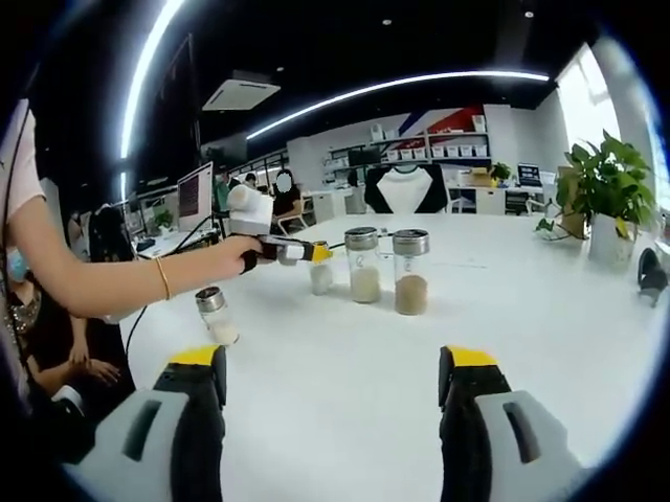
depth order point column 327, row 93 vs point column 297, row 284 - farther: point column 327, row 93
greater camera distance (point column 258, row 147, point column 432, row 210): point column 258, row 147
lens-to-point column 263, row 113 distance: 3766 mm
